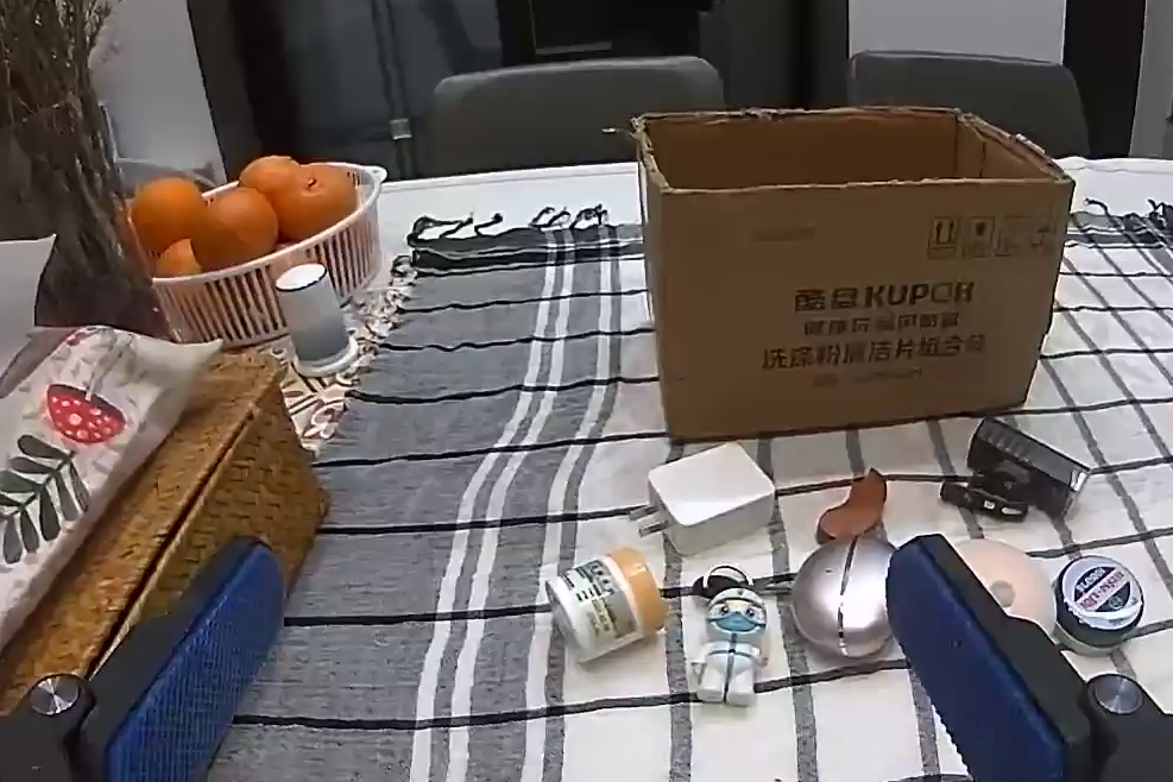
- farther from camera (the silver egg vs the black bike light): the black bike light
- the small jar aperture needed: 0.044 m
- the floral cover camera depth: 0.214 m
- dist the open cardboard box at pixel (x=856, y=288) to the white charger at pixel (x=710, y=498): 0.129 m
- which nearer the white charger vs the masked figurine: the masked figurine
